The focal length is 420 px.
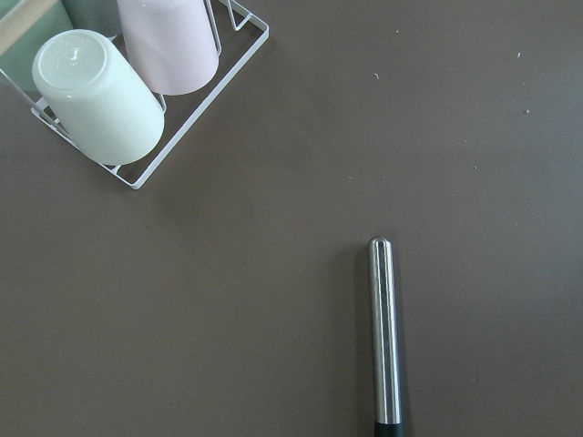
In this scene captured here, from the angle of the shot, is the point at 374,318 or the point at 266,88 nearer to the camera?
the point at 374,318

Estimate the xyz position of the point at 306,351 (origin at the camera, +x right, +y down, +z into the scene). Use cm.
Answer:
(1.4, 12.8, 41.2)

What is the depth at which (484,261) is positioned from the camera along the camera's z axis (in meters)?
0.44

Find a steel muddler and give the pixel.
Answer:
(383, 336)

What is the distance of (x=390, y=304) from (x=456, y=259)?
0.09 metres

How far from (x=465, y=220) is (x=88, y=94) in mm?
372

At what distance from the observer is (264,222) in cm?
43.4

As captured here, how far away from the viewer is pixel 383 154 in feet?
1.50

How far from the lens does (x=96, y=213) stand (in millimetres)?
422

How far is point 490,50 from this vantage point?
0.49 meters

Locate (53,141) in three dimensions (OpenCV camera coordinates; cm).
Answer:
(-24.4, -8.1, 43.3)

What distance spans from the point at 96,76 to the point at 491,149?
399mm

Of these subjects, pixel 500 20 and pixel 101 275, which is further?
pixel 500 20

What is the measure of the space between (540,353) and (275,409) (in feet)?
0.90

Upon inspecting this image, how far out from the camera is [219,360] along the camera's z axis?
404mm

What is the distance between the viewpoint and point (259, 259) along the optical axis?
0.43m

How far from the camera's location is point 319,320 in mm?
419

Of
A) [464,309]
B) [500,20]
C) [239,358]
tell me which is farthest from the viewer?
[500,20]
